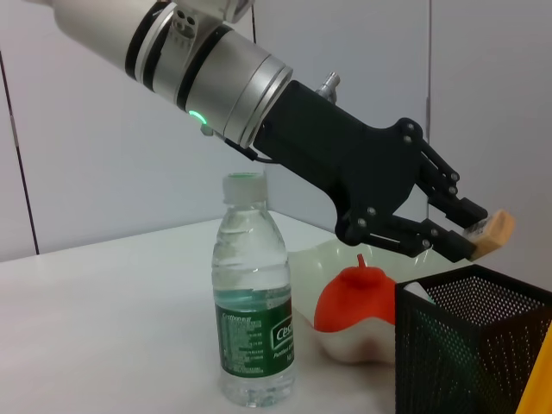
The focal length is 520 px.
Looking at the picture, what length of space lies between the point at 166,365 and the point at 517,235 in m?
0.365

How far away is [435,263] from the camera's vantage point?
1.839 feet

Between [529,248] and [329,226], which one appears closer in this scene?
[529,248]

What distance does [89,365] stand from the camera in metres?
0.479

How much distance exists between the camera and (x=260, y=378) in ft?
1.282

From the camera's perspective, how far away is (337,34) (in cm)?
73.0

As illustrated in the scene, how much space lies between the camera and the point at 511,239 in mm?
538

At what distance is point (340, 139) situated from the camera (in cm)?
30.8

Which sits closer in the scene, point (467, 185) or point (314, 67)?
point (467, 185)

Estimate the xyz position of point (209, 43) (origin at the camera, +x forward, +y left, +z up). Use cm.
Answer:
(29.5, 4.1, 9.3)

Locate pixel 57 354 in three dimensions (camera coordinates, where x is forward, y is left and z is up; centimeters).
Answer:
(50.0, 21.3, -13.9)

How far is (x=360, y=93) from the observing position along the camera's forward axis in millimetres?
708

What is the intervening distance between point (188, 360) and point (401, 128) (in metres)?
0.292

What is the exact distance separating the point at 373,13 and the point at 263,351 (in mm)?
466

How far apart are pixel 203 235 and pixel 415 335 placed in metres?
0.575

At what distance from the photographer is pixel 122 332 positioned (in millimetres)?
538

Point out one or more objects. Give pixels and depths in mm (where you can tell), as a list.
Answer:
- orange (354, 292): 460 mm
- small tan eraser (498, 230)
- white plate (362, 341): 417 mm

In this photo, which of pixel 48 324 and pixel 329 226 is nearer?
pixel 48 324
